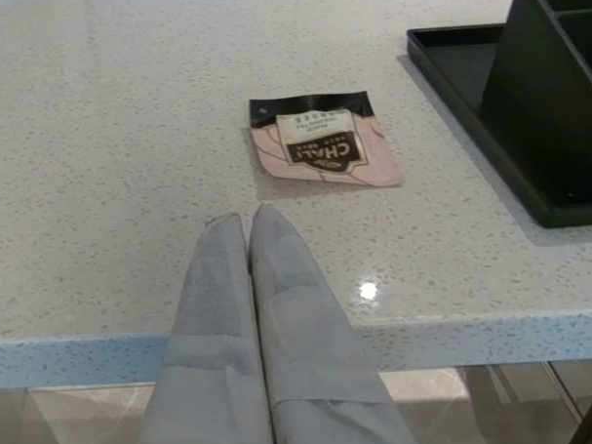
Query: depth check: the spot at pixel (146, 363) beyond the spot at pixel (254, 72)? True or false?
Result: false
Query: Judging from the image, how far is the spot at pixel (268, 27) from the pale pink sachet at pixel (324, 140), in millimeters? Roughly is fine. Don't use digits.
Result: one hundred eighty-three millimetres
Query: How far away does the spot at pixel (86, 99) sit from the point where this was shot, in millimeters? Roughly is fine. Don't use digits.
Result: four hundred seventy-four millimetres
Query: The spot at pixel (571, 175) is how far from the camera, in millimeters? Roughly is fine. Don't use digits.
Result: three hundred ninety-seven millimetres
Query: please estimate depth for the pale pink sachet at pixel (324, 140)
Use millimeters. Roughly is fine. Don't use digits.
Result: four hundred forty millimetres
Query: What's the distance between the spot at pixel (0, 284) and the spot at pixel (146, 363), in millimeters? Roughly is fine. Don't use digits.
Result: ninety-four millimetres
